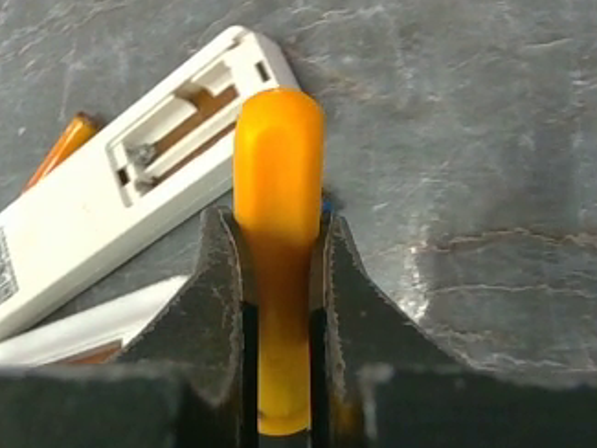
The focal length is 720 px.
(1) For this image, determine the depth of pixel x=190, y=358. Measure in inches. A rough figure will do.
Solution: Close to 3 inches.
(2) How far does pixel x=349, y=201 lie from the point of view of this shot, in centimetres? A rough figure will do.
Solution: About 20 centimetres.
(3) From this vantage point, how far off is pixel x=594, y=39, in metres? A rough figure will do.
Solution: Approximately 0.17 metres.
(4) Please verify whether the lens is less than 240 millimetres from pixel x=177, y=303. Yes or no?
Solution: Yes.
